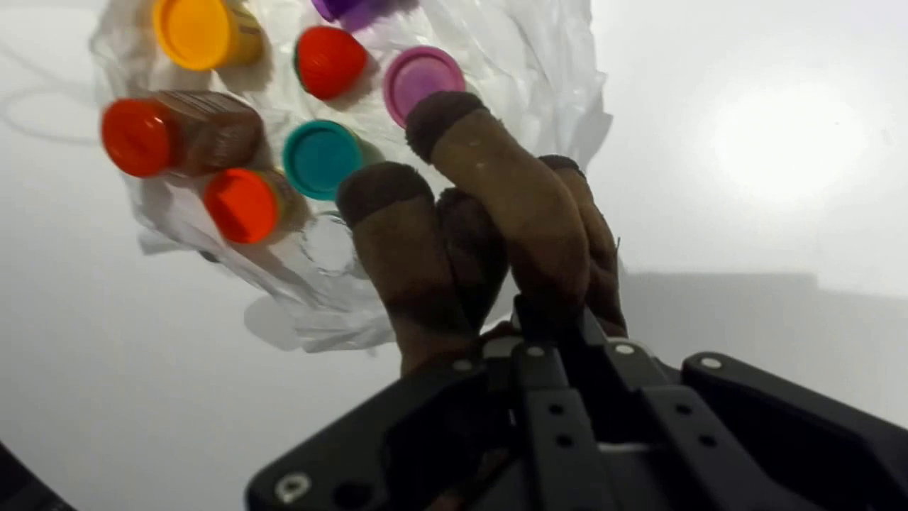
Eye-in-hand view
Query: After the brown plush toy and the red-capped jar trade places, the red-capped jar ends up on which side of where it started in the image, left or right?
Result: Right.
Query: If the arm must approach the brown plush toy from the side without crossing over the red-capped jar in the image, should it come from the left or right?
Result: Right.
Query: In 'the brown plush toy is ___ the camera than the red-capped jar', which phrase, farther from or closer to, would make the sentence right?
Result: Closer to.
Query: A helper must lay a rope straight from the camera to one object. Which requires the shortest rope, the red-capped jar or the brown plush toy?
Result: The brown plush toy.
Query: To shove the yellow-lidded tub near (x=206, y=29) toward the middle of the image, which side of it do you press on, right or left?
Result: Left.
